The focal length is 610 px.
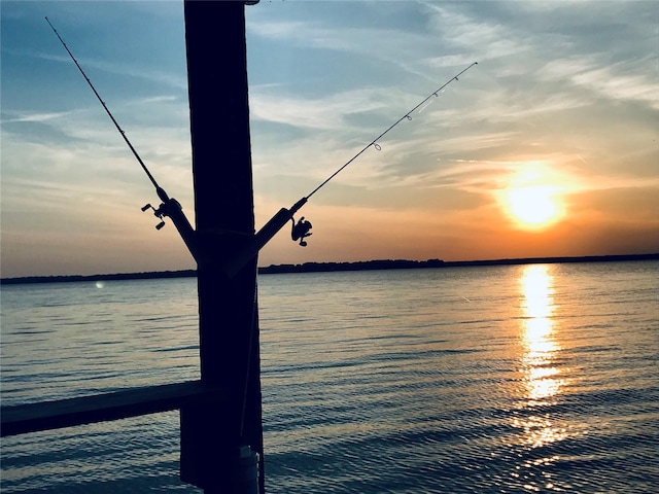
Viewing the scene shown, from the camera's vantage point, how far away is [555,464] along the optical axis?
10.2 m

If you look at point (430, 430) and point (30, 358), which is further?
point (30, 358)

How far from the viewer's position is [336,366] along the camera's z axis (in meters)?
20.7

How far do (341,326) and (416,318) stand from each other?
724 cm

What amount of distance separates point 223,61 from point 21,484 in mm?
9269

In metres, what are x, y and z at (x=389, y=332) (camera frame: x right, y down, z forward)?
(3.19, 4.55, 32.06)

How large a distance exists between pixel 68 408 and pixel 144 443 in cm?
920

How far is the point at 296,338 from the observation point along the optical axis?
30.5 meters

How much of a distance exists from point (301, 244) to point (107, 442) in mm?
9921

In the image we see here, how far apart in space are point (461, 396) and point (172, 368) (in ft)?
35.5

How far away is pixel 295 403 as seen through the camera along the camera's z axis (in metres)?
15.1

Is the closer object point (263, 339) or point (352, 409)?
point (352, 409)

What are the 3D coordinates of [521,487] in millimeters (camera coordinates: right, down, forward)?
(2971, 3720, 9383)

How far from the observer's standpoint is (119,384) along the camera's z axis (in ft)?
62.9

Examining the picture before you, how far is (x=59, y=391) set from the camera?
18.2 m

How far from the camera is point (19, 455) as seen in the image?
11.6m

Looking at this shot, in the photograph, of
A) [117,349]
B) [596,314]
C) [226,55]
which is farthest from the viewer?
[596,314]

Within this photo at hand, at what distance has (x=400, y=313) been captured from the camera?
154ft

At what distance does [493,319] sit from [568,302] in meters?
20.3

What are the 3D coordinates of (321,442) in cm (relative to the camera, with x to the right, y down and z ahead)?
(-15, 377, 1171)

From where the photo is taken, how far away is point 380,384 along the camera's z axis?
17344mm

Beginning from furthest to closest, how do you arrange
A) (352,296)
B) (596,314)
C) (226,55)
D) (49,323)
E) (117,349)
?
(352,296) → (49,323) → (596,314) → (117,349) → (226,55)
